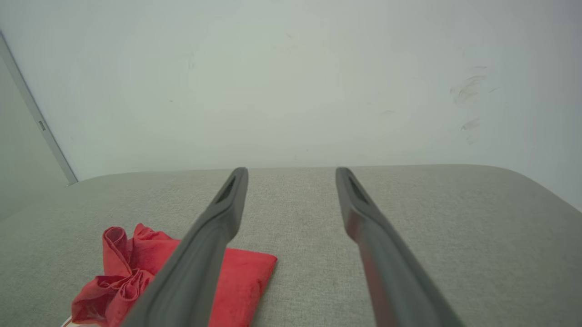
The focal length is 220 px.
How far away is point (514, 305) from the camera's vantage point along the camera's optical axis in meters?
0.185

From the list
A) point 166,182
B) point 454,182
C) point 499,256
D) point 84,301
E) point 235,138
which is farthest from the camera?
point 235,138

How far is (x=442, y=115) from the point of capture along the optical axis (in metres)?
0.570

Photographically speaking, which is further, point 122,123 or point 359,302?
point 122,123

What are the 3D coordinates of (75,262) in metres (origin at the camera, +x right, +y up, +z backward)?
(-0.301, -0.145, -0.296)

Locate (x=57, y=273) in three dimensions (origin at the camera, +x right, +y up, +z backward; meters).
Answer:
(-0.315, -0.154, -0.280)

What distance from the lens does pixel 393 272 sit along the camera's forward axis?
61mm

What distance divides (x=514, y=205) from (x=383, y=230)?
373 millimetres

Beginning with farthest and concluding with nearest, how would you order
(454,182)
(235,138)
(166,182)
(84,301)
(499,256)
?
(235,138), (166,182), (454,182), (499,256), (84,301)

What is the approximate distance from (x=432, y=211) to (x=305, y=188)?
7.77 inches

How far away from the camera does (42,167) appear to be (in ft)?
2.716

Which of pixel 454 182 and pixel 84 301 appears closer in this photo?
pixel 84 301

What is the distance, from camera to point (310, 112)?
2.081ft

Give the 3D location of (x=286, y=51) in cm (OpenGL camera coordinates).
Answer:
(-0.8, 29.1, -58.5)

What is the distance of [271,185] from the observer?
0.427 metres

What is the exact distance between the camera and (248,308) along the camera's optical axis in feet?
0.665

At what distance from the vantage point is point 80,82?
0.740 m

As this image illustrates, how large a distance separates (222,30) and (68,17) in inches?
20.85

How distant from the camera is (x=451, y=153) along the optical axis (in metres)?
0.601

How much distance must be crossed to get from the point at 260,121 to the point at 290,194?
1.148 ft

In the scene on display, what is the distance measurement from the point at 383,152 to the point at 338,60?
28.6 cm

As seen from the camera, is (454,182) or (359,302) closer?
(359,302)

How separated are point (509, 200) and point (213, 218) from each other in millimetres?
424
